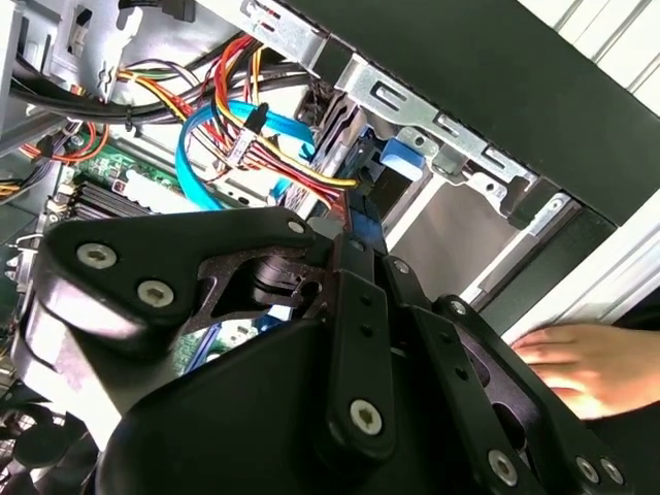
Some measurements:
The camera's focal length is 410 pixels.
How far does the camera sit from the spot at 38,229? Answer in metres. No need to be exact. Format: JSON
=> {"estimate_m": 0.34}
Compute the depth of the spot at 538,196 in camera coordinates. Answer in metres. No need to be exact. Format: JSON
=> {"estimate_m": 0.16}
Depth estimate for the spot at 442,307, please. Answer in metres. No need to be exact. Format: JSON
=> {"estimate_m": 0.12}
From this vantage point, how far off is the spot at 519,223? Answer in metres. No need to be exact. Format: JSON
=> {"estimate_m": 0.16}
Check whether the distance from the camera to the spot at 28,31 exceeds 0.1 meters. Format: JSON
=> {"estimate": true}
